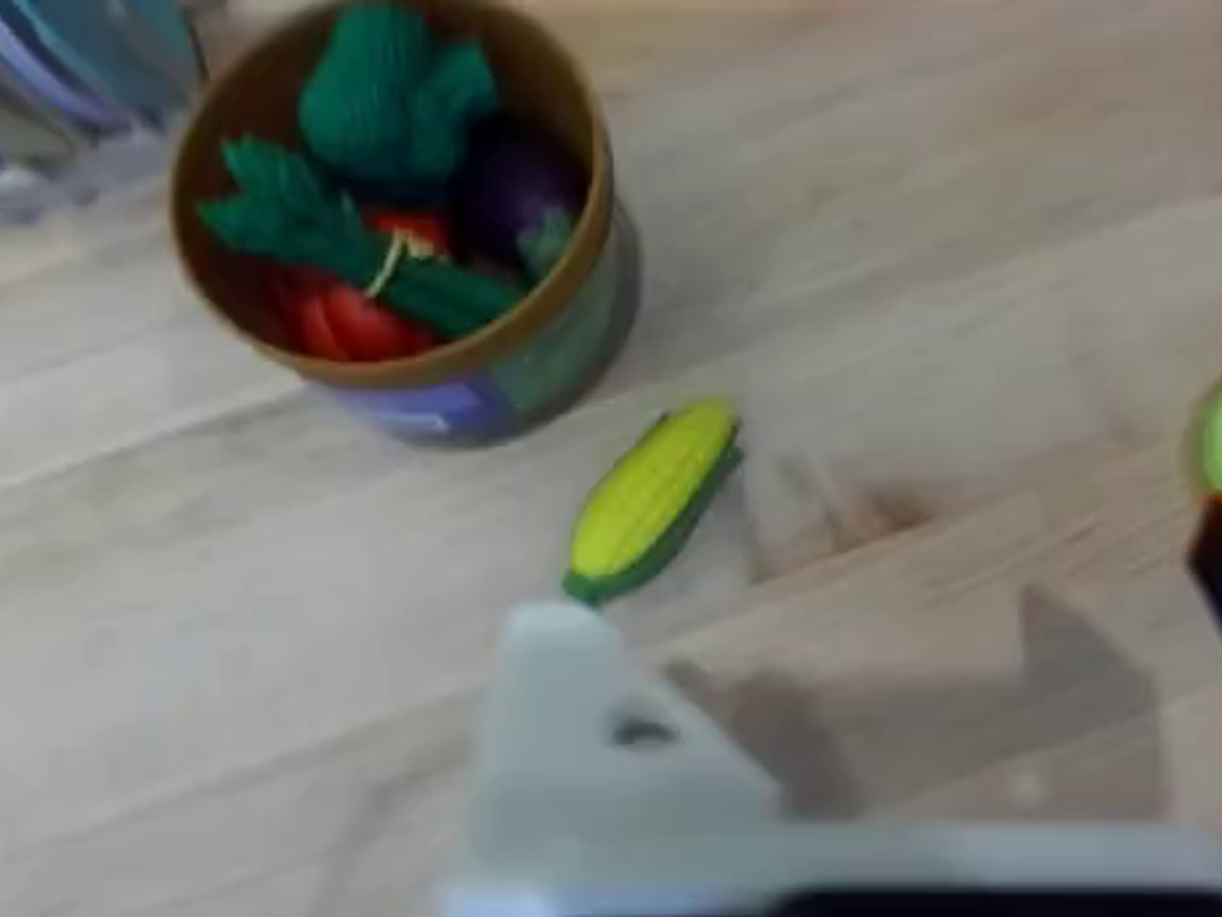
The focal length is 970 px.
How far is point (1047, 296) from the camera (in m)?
0.39
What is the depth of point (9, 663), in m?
0.37
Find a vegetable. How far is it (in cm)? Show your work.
Pixel: (657, 493)
Endpoints: (614, 468), (689, 535)
Size in the image = √((689 − 614)² + (535 − 468)²) = 101 px
True size ≈ 3.7 cm
Distance = focal length × true size / size in the image = 970 × 3.7 / 101 = 35.5 cm
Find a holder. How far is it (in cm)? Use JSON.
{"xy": [78, 81], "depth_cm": 37.4}
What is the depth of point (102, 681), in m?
0.37
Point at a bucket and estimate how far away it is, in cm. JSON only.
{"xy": [418, 216], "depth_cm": 34.6}
